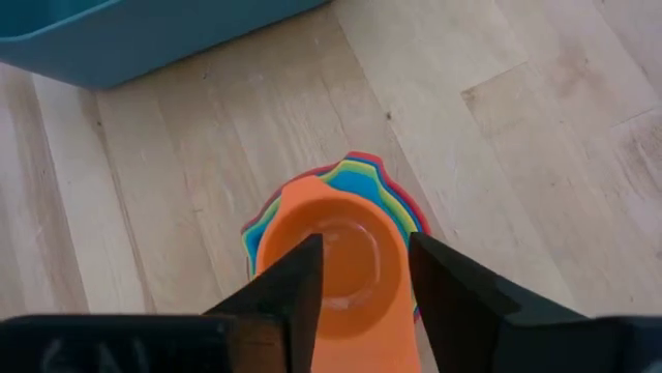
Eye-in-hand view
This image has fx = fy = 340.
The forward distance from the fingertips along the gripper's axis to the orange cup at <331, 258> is 26 mm.
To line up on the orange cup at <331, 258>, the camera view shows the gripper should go down.
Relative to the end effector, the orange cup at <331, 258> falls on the left.
